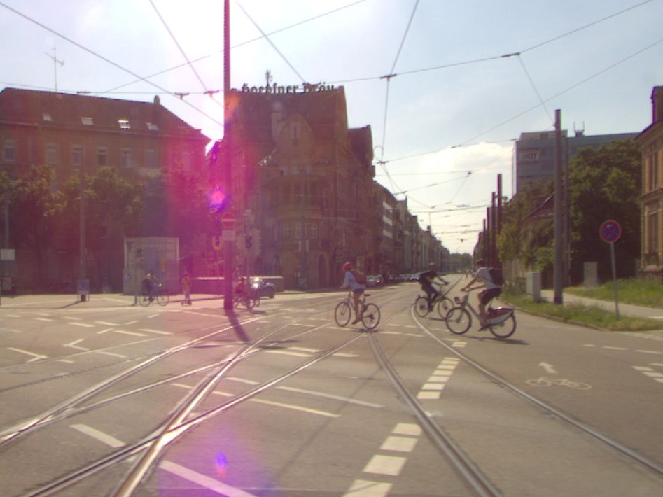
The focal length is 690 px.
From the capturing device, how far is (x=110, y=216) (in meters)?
67.8

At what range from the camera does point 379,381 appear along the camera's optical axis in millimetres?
10067

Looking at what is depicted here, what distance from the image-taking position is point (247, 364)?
1154 centimetres

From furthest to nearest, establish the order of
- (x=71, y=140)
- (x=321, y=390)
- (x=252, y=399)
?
1. (x=71, y=140)
2. (x=321, y=390)
3. (x=252, y=399)

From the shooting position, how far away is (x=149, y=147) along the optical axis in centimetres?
7053

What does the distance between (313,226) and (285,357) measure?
67.3 m

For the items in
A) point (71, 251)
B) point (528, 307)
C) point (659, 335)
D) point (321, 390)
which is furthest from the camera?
point (71, 251)

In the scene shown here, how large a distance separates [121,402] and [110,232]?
63227mm

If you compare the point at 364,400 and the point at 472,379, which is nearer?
the point at 364,400

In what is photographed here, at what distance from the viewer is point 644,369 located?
493 inches

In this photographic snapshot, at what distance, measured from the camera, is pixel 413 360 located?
1249 cm

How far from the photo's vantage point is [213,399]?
8258mm

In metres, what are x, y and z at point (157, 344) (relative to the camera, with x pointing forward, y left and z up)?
(14.88, 3.90, -2.04)

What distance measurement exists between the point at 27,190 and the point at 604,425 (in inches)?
2064

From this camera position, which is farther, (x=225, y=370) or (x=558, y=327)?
(x=558, y=327)

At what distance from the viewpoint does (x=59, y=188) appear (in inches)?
2557

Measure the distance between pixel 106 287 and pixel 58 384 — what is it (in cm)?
4780

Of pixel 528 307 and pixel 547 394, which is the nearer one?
pixel 547 394

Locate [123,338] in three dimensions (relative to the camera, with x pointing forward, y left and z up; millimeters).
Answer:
(16024, 5044, -2079)

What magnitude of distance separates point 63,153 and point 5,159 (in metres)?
5.73

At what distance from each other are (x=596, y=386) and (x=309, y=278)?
69424mm

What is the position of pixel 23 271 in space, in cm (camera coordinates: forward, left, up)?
(6228, 2958, -204)

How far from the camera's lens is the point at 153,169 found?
70.7 metres
